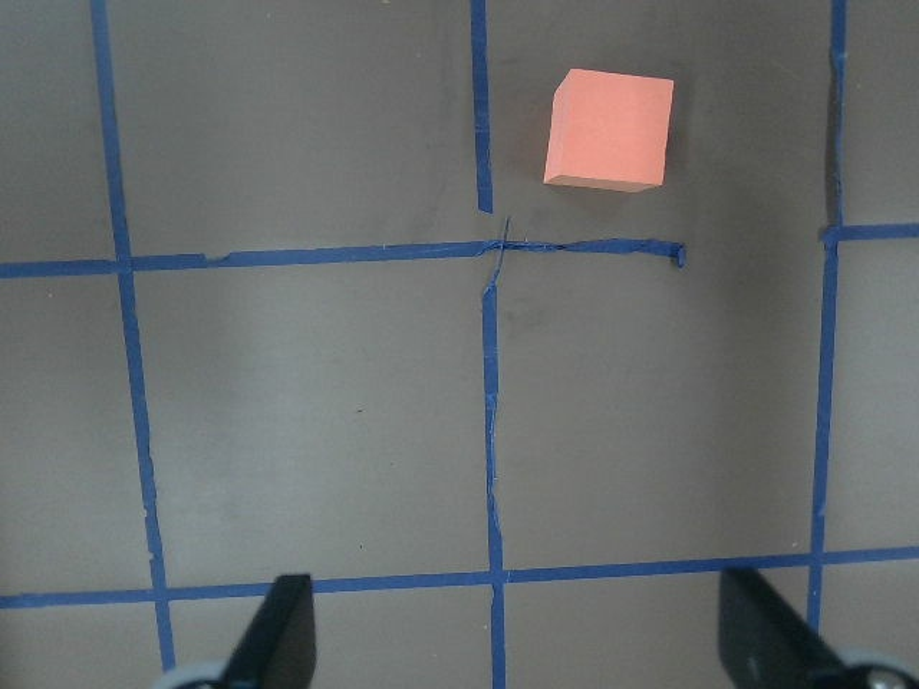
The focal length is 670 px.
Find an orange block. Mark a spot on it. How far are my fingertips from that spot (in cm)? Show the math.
Where the fingertips would meet: at (512, 586), depth ≈ 16.0 cm
Orange block: at (610, 118), depth ≈ 38.1 cm
Forward = object depth − fingertip depth = 38.1 − 16.0 = 22.1 cm
Right of the fingertips ≈ 7.3 cm
Down from the fingertips ≈ -18.8 cm
Distance = √(forward² + right² + down²) = √(22.1² + 7.3² + (-18.8)²) = 29.9 cm
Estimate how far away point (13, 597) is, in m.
0.478
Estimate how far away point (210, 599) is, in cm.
48.3
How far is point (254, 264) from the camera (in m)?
0.447
